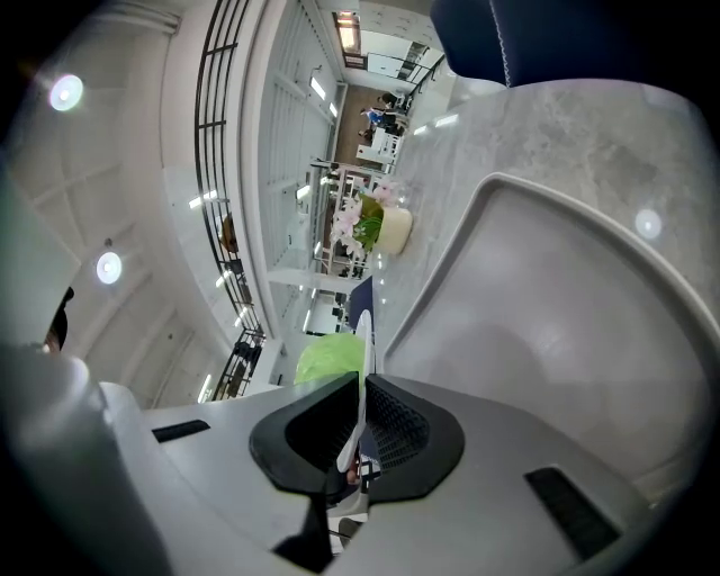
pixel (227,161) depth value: 163.3cm.
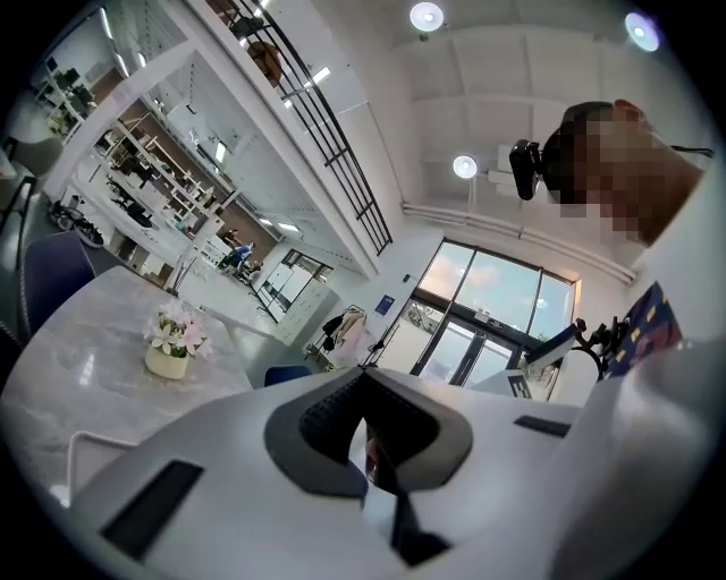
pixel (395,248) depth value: 445.1cm.
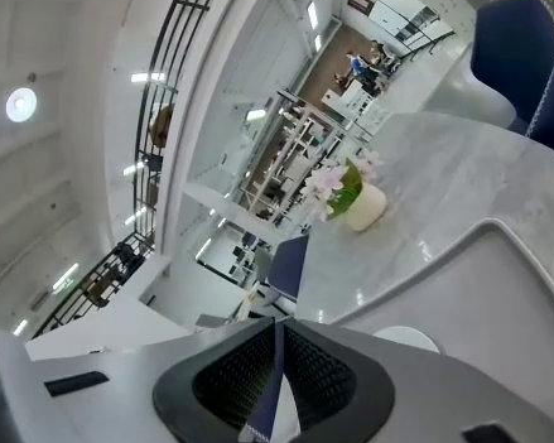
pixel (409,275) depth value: 24.1cm.
